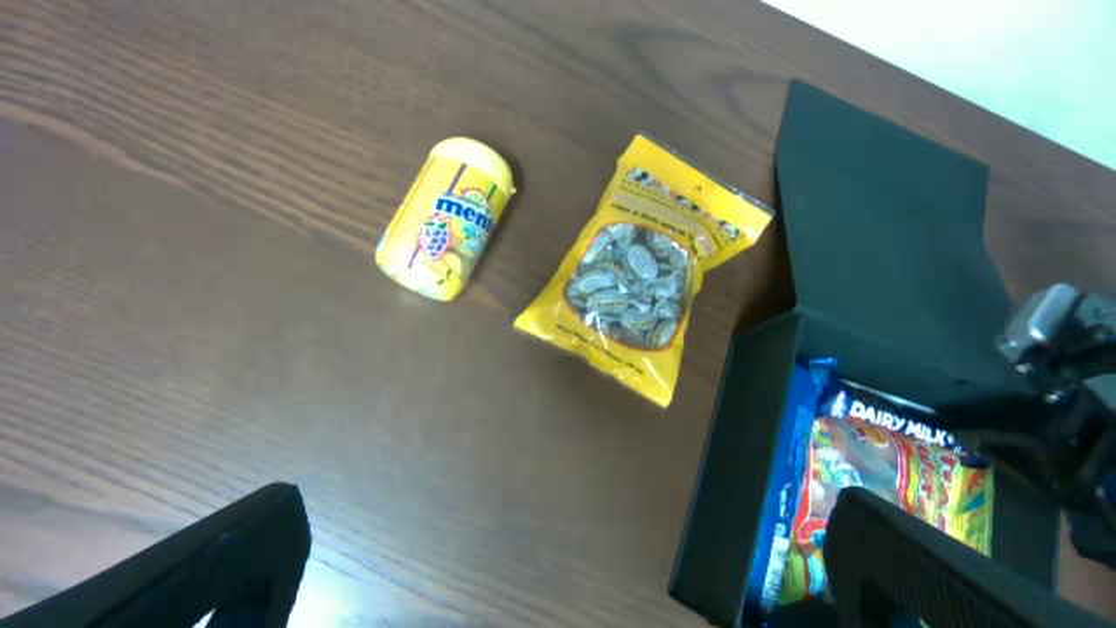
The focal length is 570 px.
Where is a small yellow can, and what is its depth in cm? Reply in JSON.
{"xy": [447, 215], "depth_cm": 32.9}
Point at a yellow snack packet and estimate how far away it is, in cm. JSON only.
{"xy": [675, 220], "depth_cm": 38.1}
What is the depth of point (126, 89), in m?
0.365
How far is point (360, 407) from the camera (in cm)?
34.9
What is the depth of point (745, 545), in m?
0.301
